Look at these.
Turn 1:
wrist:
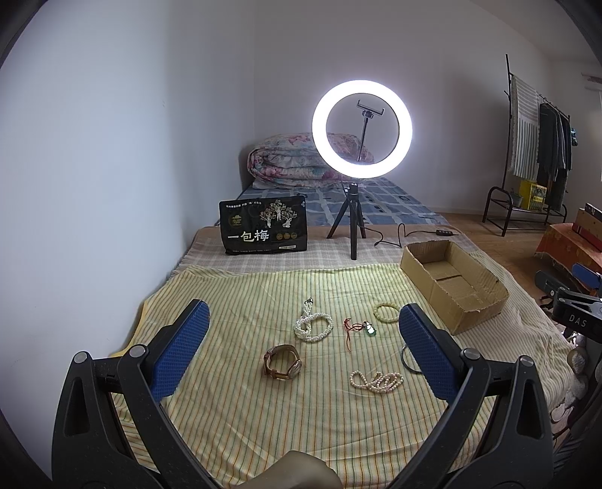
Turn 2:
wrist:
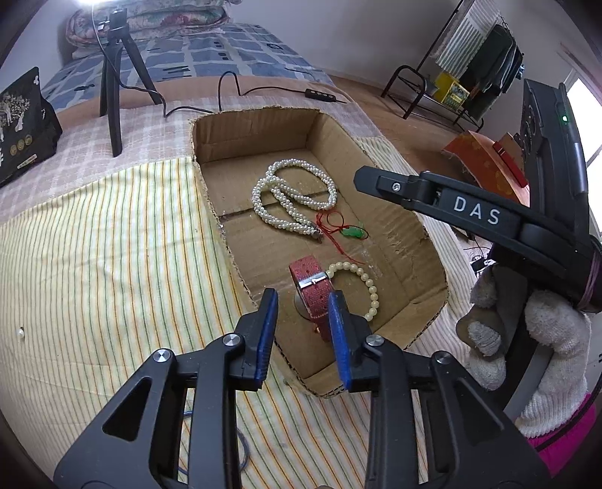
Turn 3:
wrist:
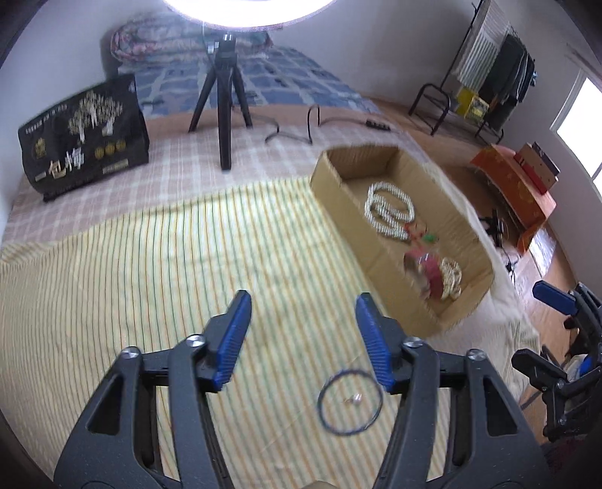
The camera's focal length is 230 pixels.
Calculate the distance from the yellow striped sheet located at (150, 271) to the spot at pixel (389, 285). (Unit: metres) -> 0.254m
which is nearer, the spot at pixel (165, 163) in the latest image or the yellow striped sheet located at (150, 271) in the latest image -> The yellow striped sheet located at (150, 271) in the latest image
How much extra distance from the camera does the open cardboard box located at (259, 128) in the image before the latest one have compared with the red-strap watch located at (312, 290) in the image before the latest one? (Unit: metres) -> 0.102m
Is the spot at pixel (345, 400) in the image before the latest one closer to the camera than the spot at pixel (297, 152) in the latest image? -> Yes
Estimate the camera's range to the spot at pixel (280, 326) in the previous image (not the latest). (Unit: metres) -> 0.180m
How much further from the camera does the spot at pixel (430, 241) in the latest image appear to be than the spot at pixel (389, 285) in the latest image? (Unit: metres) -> 0.091m
